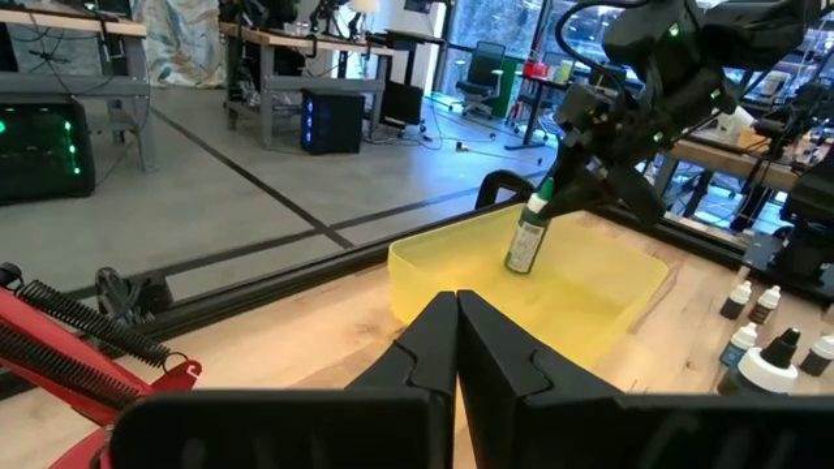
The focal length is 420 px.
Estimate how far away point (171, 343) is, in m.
0.324
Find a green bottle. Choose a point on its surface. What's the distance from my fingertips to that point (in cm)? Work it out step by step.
Where the fingertips would meet: at (458, 312), depth ≈ 11.0 cm
Green bottle: at (531, 228), depth ≈ 48.9 cm
Forward = object depth − fingertip depth = 48.9 − 11.0 = 37.9 cm
Right of the fingertips ≈ 11.9 cm
Down from the fingertips ≈ -3.1 cm
Total distance = √(forward² + right² + down²) = √(37.9² + 11.9² + (-3.1)²) = 39.8 cm
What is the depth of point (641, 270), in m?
0.463
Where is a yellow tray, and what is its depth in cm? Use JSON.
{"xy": [577, 301], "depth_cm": 47.8}
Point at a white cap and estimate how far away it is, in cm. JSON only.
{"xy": [746, 336], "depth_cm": 40.5}
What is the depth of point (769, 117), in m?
1.630
